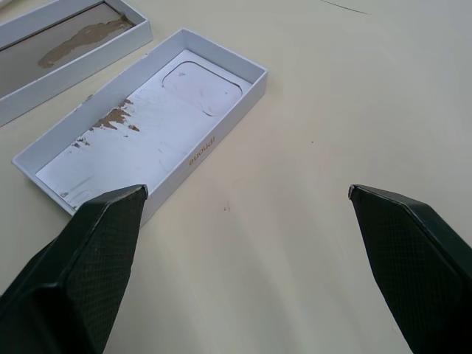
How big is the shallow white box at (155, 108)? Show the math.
Physical size ~ 17.8 cm
Opposite edges: (63, 207), (216, 44)
Size in the image = sqrt((216 - 63)**2 + (207 - 44)**2) = 224 px
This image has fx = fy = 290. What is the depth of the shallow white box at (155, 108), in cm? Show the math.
Distance = focal length * physical size / size in the image = 290 * 17.8 / 224 = 23.0 cm
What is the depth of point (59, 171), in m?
0.211
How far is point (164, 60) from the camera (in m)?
0.257
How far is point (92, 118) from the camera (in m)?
0.227
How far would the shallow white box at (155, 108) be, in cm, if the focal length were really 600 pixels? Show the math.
Distance = focal length * physical size / size in the image = 600 * 17.8 / 224 = 47.7 cm
